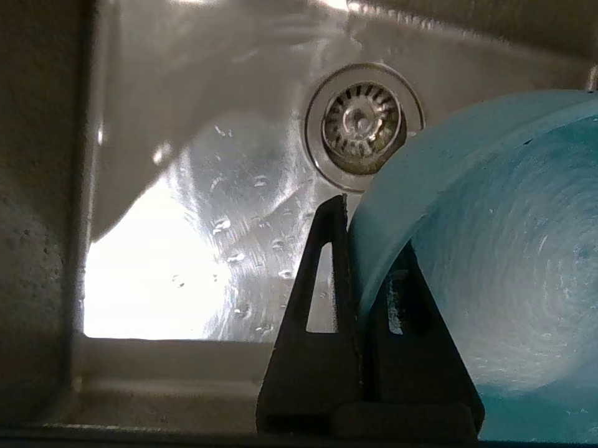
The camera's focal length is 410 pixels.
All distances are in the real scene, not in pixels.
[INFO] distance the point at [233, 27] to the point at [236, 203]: 15.2 centimeters
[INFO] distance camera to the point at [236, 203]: 37.2 centimeters
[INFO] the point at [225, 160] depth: 36.5 centimeters
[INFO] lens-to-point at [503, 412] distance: 15.2 centimeters
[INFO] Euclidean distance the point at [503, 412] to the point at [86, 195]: 33.6 centimeters
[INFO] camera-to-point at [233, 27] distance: 35.0 centimeters
